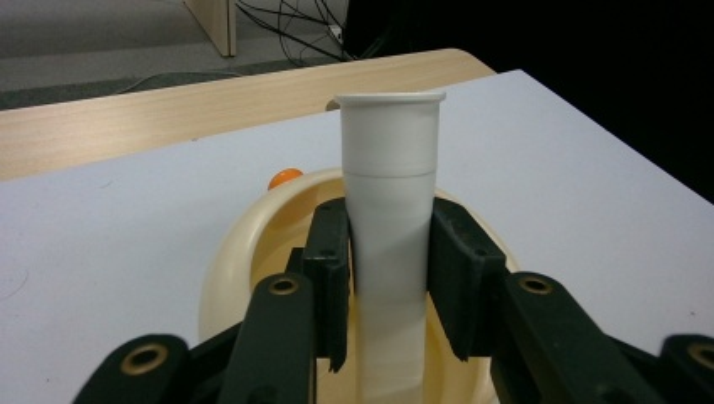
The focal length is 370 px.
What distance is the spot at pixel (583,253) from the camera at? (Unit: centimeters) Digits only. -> 27.4
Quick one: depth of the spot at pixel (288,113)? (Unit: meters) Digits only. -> 0.346
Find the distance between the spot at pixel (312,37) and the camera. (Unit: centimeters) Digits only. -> 190.0
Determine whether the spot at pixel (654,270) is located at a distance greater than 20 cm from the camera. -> yes
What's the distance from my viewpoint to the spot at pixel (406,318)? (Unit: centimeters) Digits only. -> 9.1
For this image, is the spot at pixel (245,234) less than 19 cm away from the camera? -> yes
